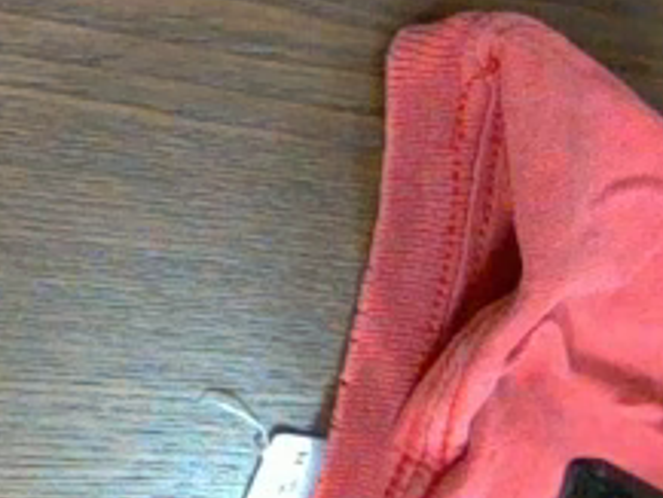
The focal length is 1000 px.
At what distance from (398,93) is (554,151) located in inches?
1.18

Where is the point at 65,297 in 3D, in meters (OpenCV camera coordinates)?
(-0.047, 0.009, 0.174)

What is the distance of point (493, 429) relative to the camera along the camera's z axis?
21.2 centimetres

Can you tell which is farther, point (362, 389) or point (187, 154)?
point (362, 389)

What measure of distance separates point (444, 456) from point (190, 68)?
0.311 feet

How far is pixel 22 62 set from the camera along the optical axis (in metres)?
0.154

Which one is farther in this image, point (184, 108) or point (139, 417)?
point (139, 417)

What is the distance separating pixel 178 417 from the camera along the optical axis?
0.636 ft

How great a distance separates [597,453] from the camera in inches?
8.81

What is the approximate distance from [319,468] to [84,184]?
8.1 centimetres

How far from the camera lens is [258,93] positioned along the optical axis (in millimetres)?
174

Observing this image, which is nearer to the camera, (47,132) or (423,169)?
(47,132)

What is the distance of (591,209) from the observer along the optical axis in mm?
198

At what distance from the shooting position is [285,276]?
0.627 ft

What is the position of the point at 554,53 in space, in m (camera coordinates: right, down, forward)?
(0.038, -0.035, 0.187)

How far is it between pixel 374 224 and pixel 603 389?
0.061 m

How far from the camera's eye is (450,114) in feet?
0.620

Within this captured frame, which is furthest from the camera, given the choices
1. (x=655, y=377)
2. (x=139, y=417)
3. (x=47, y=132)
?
(x=655, y=377)

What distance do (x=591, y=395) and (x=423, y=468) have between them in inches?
1.45

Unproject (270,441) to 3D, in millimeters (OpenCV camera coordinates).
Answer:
(-13, 38, 205)

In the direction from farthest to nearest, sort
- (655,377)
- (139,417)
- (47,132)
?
(655,377) > (139,417) > (47,132)

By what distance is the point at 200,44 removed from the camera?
0.166 m
